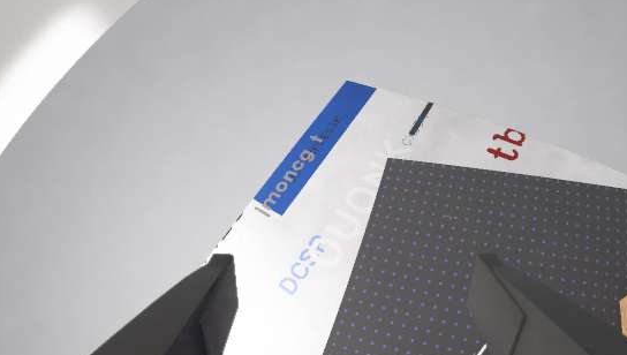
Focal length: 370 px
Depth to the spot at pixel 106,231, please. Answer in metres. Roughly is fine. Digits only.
1.74

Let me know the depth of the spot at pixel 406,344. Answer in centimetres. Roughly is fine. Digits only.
24

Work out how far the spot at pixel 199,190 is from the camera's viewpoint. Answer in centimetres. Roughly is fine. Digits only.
165

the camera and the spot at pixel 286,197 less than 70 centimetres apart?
yes

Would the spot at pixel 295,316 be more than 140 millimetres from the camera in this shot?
yes

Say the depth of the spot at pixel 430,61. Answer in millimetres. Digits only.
1609

